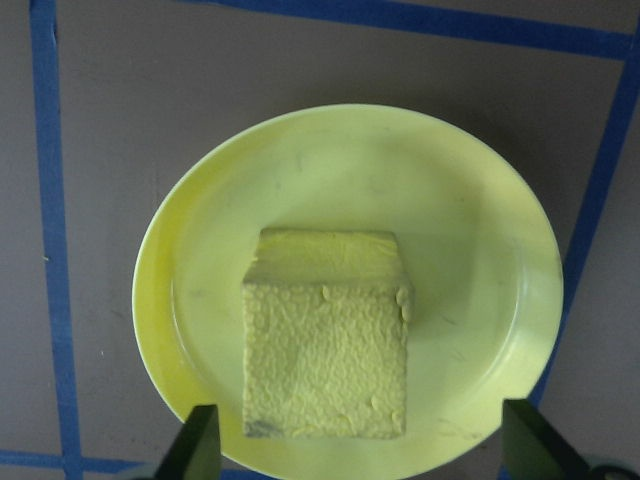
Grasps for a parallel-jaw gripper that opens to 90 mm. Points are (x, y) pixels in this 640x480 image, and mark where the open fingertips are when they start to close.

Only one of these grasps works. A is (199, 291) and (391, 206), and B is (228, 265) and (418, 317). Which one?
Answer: B

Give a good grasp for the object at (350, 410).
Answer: [[225, 321], [423, 328]]

